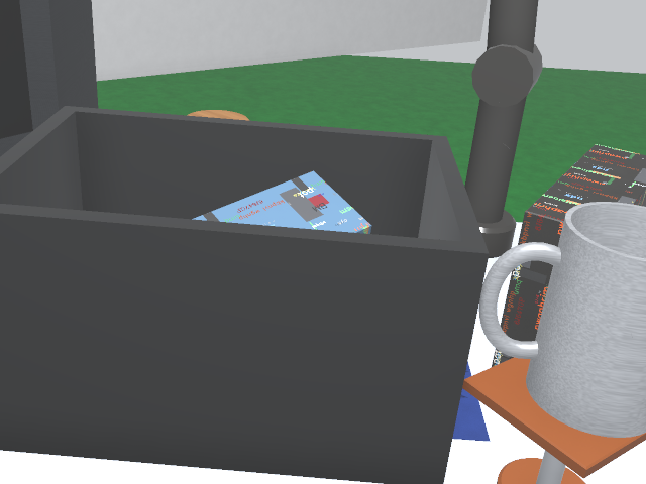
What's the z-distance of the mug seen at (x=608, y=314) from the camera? 37.3 cm
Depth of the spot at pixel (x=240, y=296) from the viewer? 41.5 cm
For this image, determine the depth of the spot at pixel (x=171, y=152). 57.7 cm
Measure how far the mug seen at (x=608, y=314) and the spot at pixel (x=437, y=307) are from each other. 8.9 cm
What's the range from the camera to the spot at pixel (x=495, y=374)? 44.5 cm
